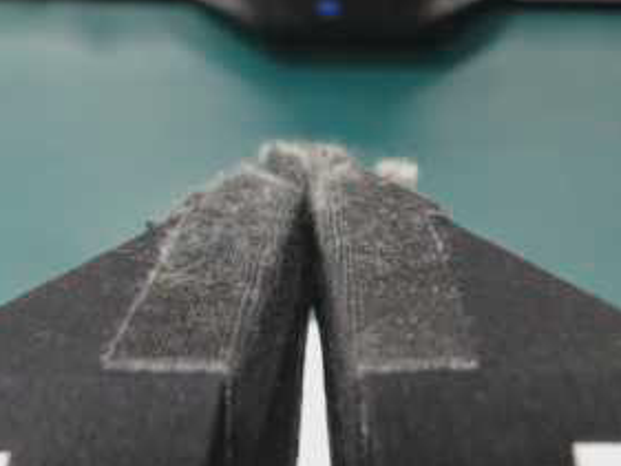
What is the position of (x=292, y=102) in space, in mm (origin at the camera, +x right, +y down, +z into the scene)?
(-9, -66, 727)

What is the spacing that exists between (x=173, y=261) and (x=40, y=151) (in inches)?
23.06

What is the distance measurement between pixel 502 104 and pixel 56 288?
0.638 meters

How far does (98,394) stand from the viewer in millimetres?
86

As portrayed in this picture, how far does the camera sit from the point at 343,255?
0.116 metres

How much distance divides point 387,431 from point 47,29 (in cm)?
73.0

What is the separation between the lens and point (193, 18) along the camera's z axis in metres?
0.801

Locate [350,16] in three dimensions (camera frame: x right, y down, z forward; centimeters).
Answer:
(2.1, -11.7, 76.9)

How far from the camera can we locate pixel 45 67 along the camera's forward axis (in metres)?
0.752

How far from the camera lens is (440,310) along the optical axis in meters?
0.101

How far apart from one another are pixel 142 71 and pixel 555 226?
0.238 meters

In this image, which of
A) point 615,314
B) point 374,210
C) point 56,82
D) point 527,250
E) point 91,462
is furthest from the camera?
point 56,82

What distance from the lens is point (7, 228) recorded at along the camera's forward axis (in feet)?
2.084

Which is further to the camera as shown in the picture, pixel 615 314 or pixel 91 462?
pixel 615 314

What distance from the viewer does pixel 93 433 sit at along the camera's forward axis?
81 mm

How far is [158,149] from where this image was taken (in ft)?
2.262

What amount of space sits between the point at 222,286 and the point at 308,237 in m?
0.033

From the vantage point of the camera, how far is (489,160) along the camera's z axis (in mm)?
688

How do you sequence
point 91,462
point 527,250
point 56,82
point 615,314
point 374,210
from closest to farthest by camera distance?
point 91,462, point 615,314, point 374,210, point 527,250, point 56,82

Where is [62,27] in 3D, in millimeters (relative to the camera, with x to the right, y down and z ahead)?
(-137, -113, 790)

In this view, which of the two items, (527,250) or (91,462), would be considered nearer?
(91,462)

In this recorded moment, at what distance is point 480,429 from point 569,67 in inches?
27.66
